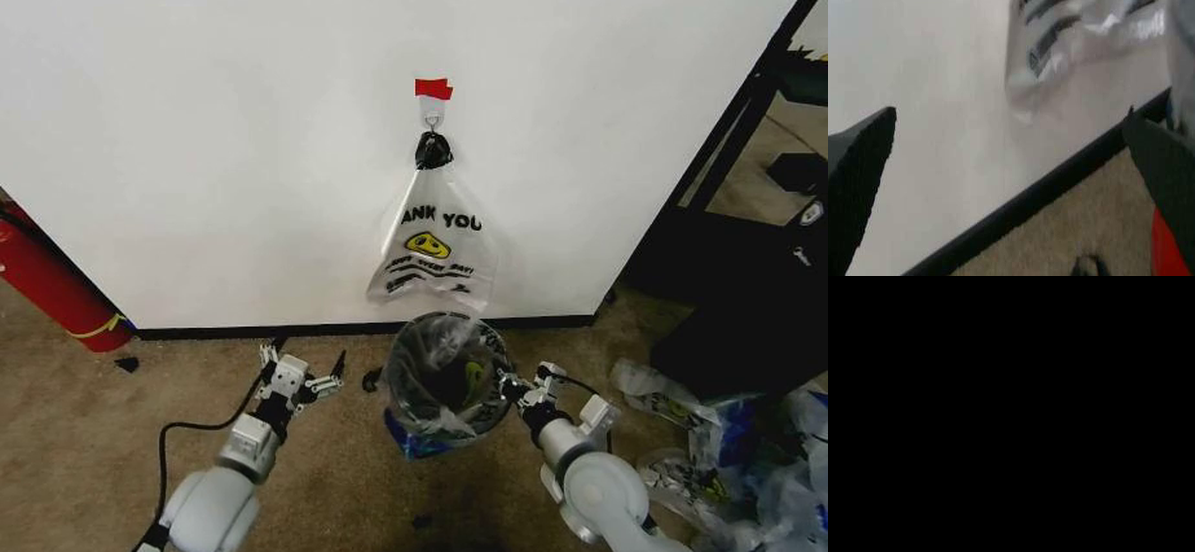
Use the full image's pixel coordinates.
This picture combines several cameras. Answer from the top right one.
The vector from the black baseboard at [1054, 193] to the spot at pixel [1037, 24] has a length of 25.2 cm.
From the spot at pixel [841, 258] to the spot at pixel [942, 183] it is 36.4 cm.
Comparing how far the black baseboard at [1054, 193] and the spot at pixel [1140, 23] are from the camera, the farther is the black baseboard at [1054, 193].
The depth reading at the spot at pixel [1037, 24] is 39.4 cm.
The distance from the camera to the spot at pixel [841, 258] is 8.1 cm.
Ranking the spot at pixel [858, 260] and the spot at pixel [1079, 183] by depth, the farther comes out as the spot at pixel [1079, 183].
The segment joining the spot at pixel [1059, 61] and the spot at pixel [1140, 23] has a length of 12.2 cm.
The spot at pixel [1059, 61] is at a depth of 43.3 cm.
